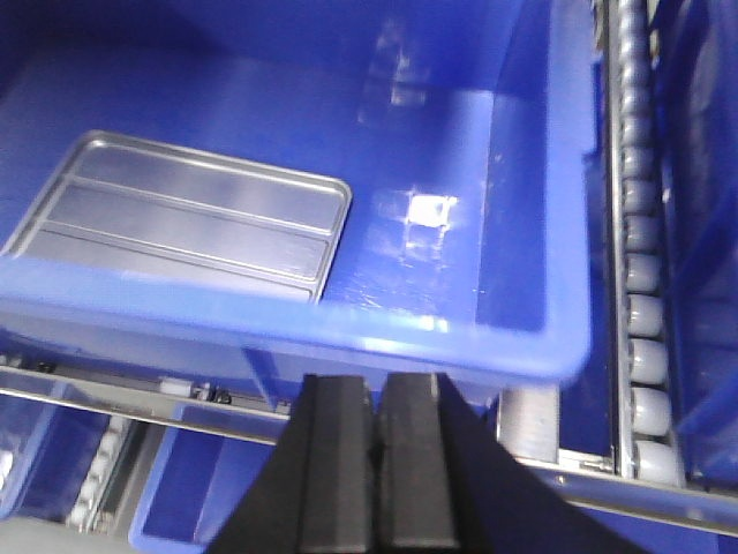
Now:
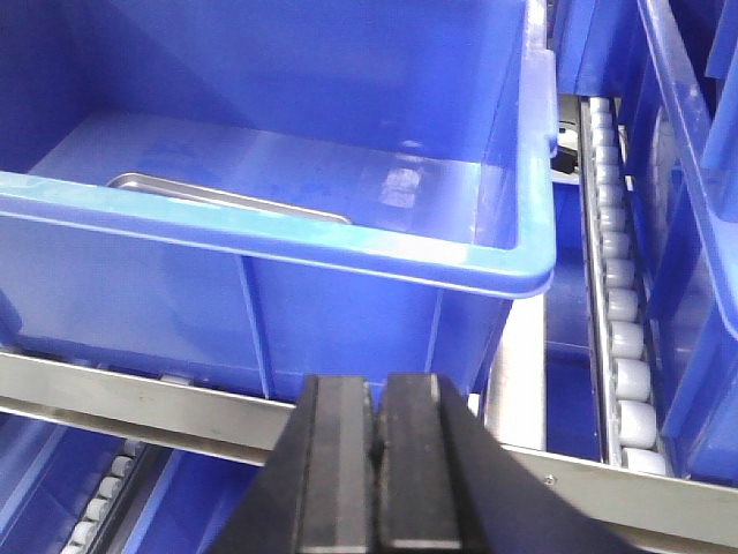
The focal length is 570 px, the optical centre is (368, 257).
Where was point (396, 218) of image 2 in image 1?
[397, 174]
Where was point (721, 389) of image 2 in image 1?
out of view
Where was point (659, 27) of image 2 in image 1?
out of view
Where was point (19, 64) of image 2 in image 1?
out of view
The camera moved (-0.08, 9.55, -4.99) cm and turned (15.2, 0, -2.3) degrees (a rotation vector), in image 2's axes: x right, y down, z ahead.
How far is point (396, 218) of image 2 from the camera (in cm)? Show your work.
In image 1: (397, 174)
Lens distortion: small
With the camera's turn undone = (397, 174) rotated by (-15.2, 0, 2.3) degrees = (397, 327)
Disparity in y = 327 − 218 = 109 px
Pixels from centre = 327 − 257 = 70 px
Depth = (focal length × move down − pixels from centre × move ahead) ÷ disparity = (570 × 9.55 − 70 × (-4.99)) ÷ 109 = (5443.5 − (-349.3)) ÷ 109 = 5792.8 ÷ 109 = 53.1 cm
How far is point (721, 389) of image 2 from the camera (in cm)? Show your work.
In image 1: out of view, so can't triangulate
Depth ≈ 30.2 cm
